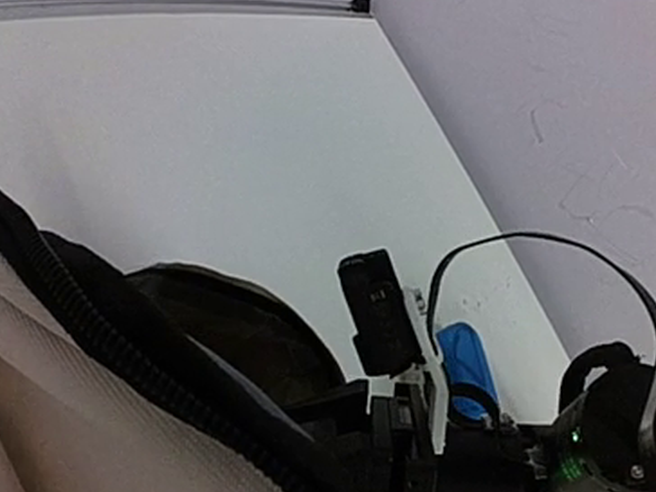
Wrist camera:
<question>Need depth of the point at (422,33) from the camera. Roughly is fine. Say it as you would aloud.</question>
<answer>eight hundred forty-three millimetres</answer>
<question>Let me check the distance from the point at (0,159) to the point at (422,33). Roughly is fine. Say it as you would aloud.</question>
<answer>six hundred twenty-two millimetres</answer>
<question>which is deeper the point at (125,366) or the point at (103,244)</question>
<answer>the point at (103,244)</answer>
<question>distance camera the point at (0,159)
Roughly is fine. Say it as you would aloud.</question>
<answer>four hundred eleven millimetres</answer>
<question>Could you tell me how far apart the point at (125,366) and the point at (514,22) really are? Roughly is fine. Say it as you would aloud.</question>
<answer>seven hundred eighty-two millimetres</answer>
<question>In this image, which is closer: the point at (101,296) or the point at (514,22)?</question>
<answer>the point at (101,296)</answer>
